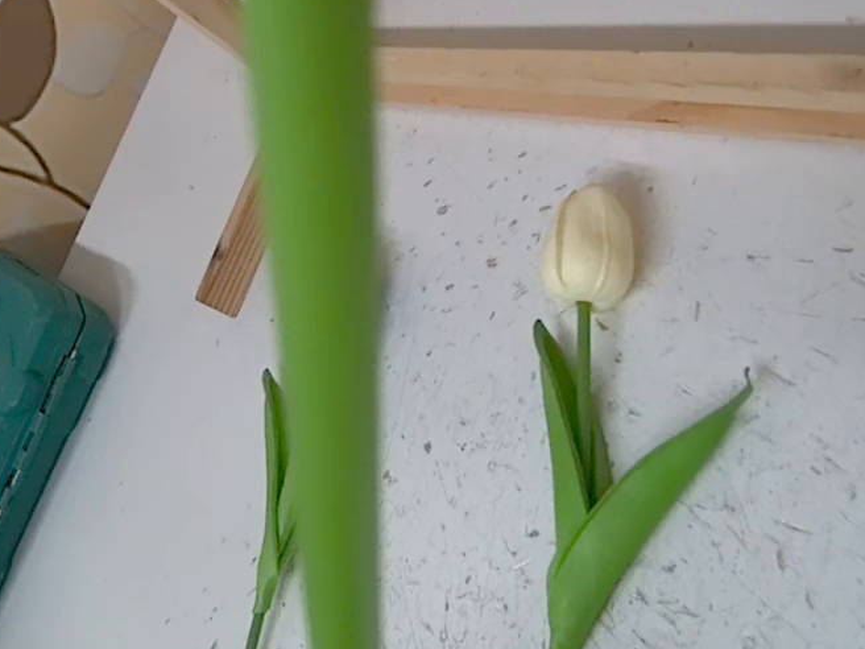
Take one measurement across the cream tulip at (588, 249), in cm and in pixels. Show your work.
True size ~ 4.1 cm
Opposite edges: (588, 186), (588, 304)
Size in pixels = 304 - 186 = 118 px
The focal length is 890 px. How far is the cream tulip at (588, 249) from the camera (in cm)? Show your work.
Distance from the camera = focal length * true size / size in pixels = 890 * 4.1 / 118 = 30.9 cm
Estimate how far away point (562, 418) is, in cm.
32.0
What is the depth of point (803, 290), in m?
0.295
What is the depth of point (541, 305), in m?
0.366
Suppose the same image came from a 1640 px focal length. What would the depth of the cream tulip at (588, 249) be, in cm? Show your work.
Distance from the camera = focal length * true size / size in pixels = 1640 * 4.1 / 118 = 57.0 cm
